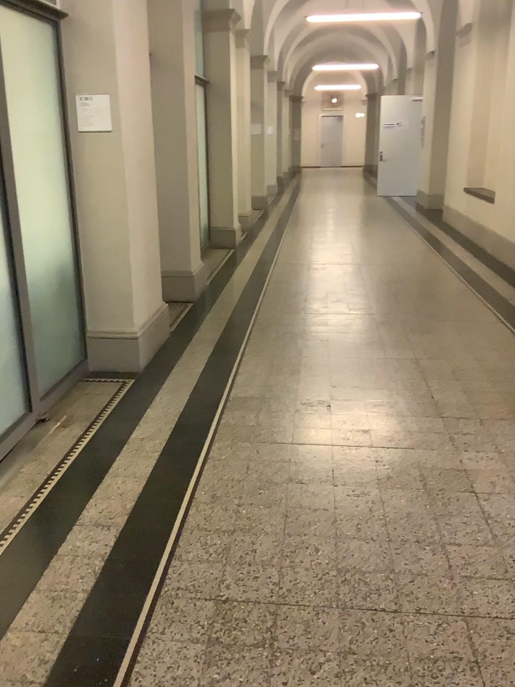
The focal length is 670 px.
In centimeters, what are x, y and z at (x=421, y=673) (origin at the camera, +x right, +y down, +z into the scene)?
(47, 95, 196)

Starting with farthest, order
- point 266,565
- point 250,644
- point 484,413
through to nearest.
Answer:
1. point 484,413
2. point 266,565
3. point 250,644

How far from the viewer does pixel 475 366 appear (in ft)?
14.7

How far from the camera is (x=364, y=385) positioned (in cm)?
414

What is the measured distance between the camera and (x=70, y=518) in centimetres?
274

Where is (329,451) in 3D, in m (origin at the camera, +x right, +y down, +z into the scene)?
(0.35, 0.53, 3.31)

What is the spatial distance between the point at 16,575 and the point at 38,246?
6.50 ft

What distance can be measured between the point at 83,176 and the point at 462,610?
10.7 ft

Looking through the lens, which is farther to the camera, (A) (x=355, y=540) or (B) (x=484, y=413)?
(B) (x=484, y=413)

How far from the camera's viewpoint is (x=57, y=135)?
4104 mm

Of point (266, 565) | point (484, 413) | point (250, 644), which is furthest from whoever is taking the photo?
point (484, 413)

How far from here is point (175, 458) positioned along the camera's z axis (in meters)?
3.27

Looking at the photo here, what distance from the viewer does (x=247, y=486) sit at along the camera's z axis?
118 inches

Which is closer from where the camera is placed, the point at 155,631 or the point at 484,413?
the point at 155,631

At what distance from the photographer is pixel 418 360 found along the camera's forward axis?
4.56 meters

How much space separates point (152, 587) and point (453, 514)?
49.0 inches

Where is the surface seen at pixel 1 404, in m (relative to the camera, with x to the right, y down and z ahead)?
(-1.25, 0.30, 3.25)

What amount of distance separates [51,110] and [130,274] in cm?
110

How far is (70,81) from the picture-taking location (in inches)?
158

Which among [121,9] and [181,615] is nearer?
[181,615]

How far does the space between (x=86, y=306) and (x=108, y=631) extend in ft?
8.93

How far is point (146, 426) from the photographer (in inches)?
142

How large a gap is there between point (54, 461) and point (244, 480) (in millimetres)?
929
